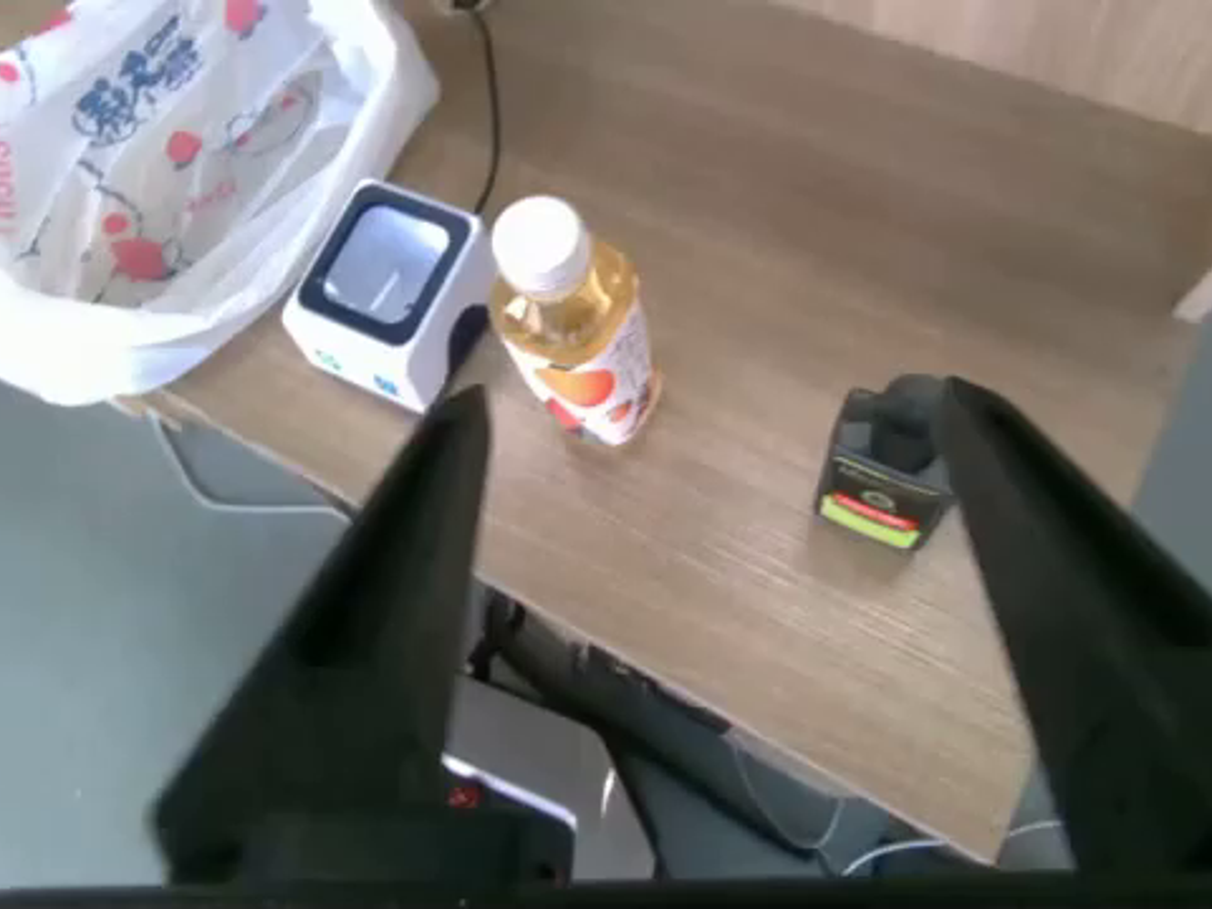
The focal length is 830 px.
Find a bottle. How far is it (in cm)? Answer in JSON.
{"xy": [564, 306], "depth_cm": 36.0}
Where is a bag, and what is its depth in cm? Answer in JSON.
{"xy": [117, 188], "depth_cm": 59.6}
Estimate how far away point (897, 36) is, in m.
0.60
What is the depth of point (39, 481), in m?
1.35
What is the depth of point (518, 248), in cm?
33.7
